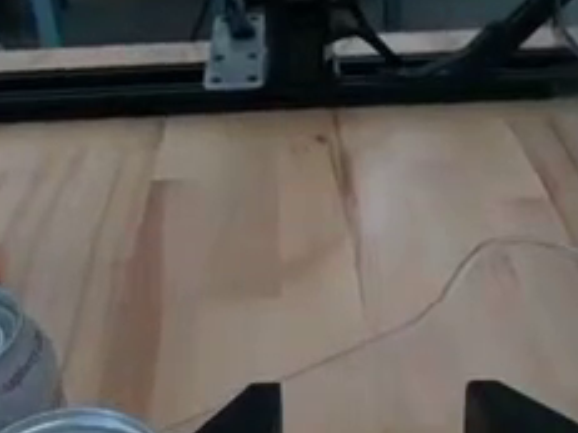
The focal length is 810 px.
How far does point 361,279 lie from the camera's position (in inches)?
19.02

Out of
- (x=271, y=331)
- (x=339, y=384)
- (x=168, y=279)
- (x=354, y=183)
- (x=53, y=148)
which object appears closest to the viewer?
(x=339, y=384)

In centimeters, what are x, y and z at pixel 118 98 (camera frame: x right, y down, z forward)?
(-14.5, -9.9, 70.1)

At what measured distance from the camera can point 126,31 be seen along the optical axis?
330.5cm

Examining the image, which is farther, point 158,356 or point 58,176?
point 58,176

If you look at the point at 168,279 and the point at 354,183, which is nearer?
the point at 168,279

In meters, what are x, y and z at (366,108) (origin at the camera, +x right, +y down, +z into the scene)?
(0.065, -0.090, 0.695)

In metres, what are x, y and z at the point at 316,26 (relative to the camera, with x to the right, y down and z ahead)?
(0.023, -0.156, 0.682)

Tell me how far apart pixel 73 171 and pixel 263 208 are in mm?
160

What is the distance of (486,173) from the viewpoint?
1.935 ft

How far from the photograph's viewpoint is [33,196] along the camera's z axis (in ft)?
1.921

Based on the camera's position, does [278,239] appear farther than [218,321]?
Yes

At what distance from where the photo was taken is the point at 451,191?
57.0 centimetres

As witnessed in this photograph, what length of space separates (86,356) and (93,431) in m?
0.228

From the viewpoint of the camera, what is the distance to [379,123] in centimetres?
66.9

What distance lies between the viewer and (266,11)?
2.230 ft

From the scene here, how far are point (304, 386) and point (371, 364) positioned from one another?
39 millimetres

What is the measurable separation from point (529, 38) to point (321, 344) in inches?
17.59

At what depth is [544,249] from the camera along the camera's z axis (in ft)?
1.649

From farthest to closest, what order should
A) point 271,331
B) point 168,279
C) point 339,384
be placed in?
1. point 168,279
2. point 271,331
3. point 339,384

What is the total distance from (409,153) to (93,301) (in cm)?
27.2

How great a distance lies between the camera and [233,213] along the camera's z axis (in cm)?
55.4

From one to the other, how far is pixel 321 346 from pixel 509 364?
9.8 cm
